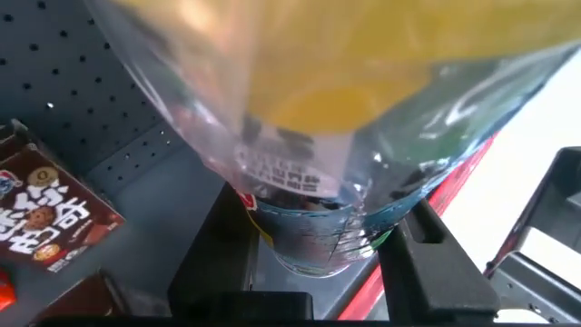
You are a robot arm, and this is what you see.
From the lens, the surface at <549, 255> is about 38 centimeters away.
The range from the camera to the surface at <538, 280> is 37 centimeters.
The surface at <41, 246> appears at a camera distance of 27 centimeters.
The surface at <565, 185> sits 43 centimeters from the camera.
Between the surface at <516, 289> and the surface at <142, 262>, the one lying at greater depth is the surface at <516, 289>.
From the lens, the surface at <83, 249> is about 31 centimeters away.
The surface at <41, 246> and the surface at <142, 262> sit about 9 centimeters from each other.
